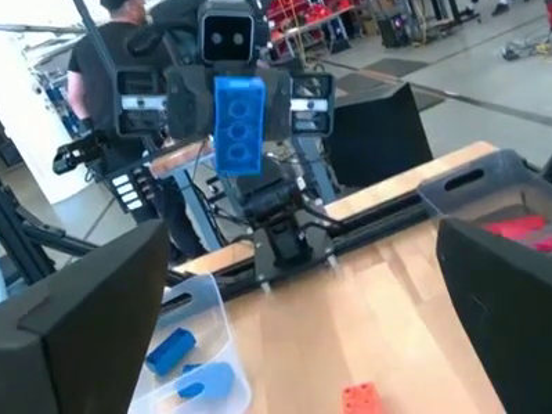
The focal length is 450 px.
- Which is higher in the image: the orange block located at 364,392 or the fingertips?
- The fingertips.
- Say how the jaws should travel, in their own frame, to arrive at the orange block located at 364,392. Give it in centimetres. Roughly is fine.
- 8 centimetres right, then 30 centimetres down, then 22 centimetres forward.
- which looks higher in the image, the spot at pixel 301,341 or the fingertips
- The fingertips.
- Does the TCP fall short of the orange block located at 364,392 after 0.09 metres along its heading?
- Yep.
